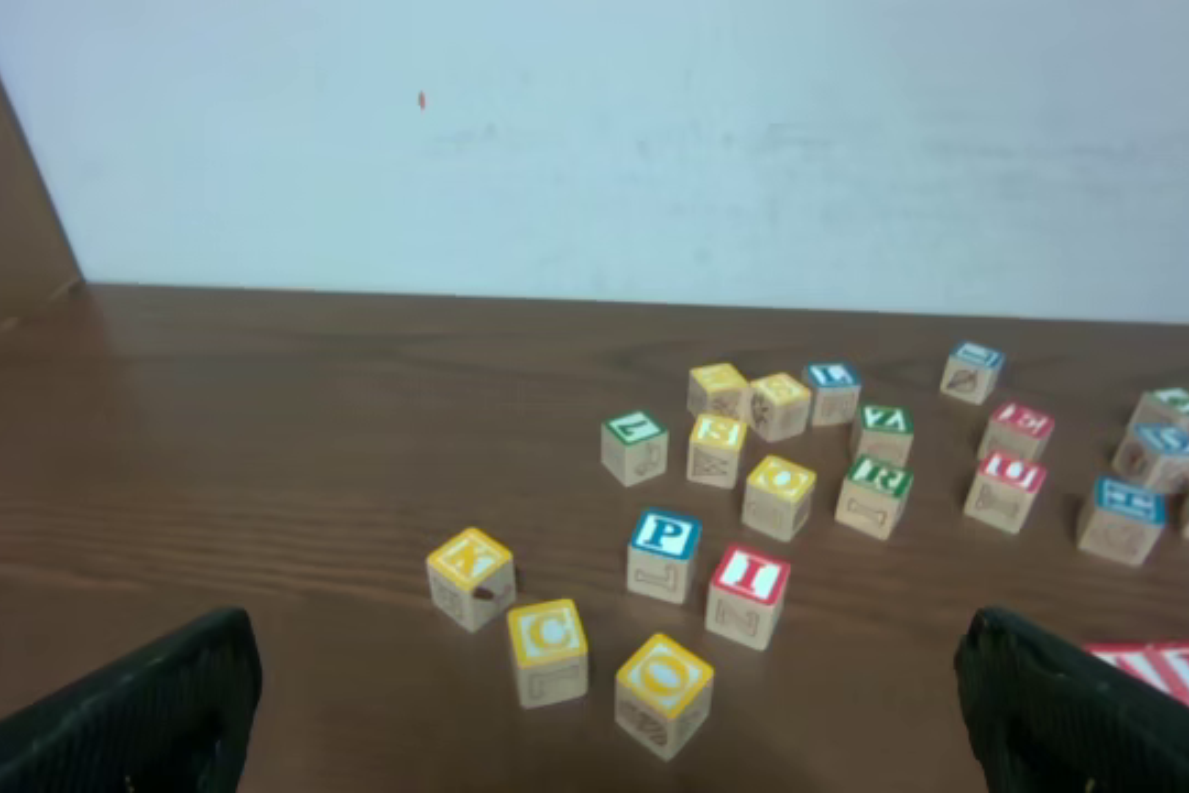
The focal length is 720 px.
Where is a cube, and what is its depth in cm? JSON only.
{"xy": [663, 679], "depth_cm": 28.4}
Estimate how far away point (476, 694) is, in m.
0.310
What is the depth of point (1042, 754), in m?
0.073
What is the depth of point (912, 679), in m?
0.317
